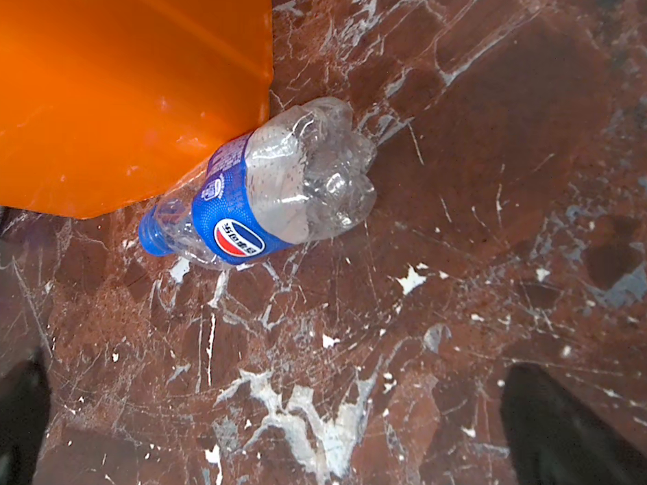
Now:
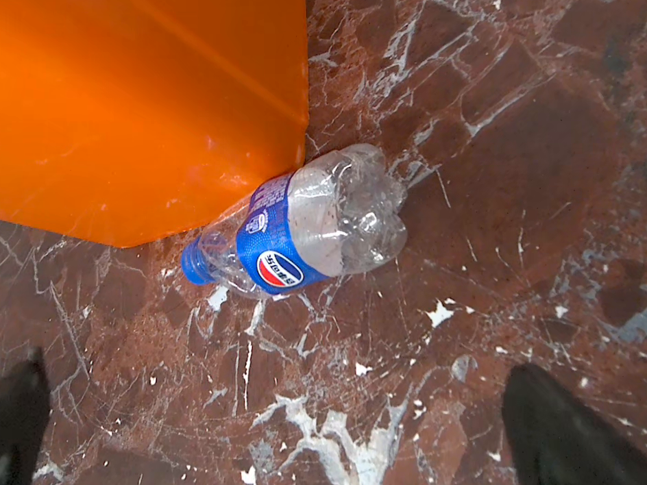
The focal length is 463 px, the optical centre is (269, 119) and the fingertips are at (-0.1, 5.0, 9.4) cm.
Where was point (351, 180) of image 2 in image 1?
[314, 138]
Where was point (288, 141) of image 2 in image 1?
[251, 99]
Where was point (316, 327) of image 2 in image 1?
[281, 298]
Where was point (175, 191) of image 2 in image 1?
[134, 158]
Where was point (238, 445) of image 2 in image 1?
[202, 423]
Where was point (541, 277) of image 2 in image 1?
[520, 237]
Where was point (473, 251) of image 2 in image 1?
[447, 211]
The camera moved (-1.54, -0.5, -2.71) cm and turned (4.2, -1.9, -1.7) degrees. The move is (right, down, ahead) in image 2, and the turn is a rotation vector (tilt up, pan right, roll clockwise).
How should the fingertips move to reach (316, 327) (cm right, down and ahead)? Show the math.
In image 1: (281, 298)
Lens distortion: small
With the camera's turn undone = (281, 298) rotated by (-4.2, 1.9, 1.7) degrees = (291, 339)
Parallax in x = 291 - 316 = -25 px
Pixels from centre = 291 - 269 = 22 px
Depth = (focal length * move right - pixels from centre * move ahead) / parallax = (463 * (-1.54) - 22 * (-2.71)) / (-25) = (-713.02 - (-59.62)) / (-25) = -653.4 / (-25) = 26.1 cm
Right of the camera ~ 2.7 cm
Down from the camera ~ 11.0 cm
Offset = (right, down, depth) - fingertips = (2.7, 11.0, 26.1) - (-0.1, 5.0, 9.4) = (2.8, 6.0, 16.7) cm
Between the fingers? no
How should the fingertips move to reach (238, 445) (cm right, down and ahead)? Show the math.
In image 1: (202, 423)
Lens distortion: small
With the camera's turn undone = (202, 423) rotated by (-4.2, 1.9, 1.7) degrees = (205, 470)
Parallax in x = 205 - 238 = -33 px
Pixels from centre = 205 - 269 = -64 px
Depth = (focal length * move right - pixels from centre * move ahead) / parallax = (463 * (-1.54) - (-64) * (-2.71)) / (-33) = (-713.02 - 173.44) / (-33) = -886.46 / (-33) = 26.9 cm
Right of the camera ~ -1.7 cm
Down from the camera ~ 17.8 cm
Offset = (right, down, depth) - fingertips = (-1.7, 17.8, 26.9) - (-0.1, 5.0, 9.4) = (-1.6, 12.8, 17.5) cm
Between the fingers? no
